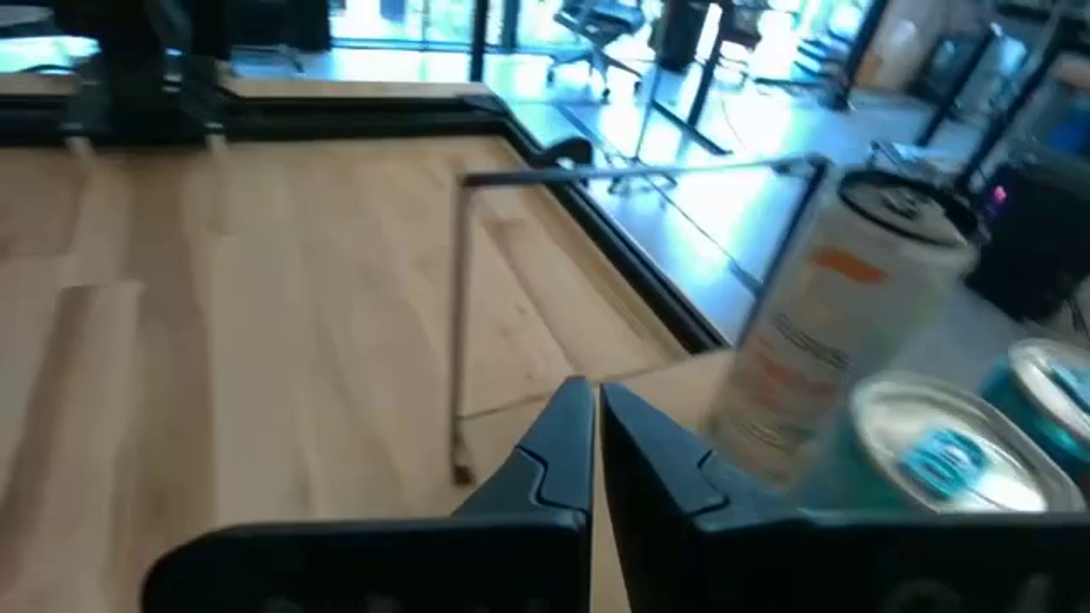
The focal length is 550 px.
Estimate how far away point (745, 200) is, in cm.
275.7
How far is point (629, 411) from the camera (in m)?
0.088
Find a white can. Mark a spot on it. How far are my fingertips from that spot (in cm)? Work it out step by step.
Where the fingertips would meet: at (609, 402), depth ≈ 10.9 cm
White can: at (883, 254), depth ≈ 18.7 cm
Forward = object depth − fingertip depth = 18.7 − 10.9 = 7.8 cm
Right of the fingertips ≈ 10.1 cm
Down from the fingertips ≈ -3.7 cm
Straight-line distance = √(forward² + right² + down²) = √(7.8² + 10.1² + (-3.7)²) = 13.3 cm
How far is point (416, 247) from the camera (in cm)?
47.7
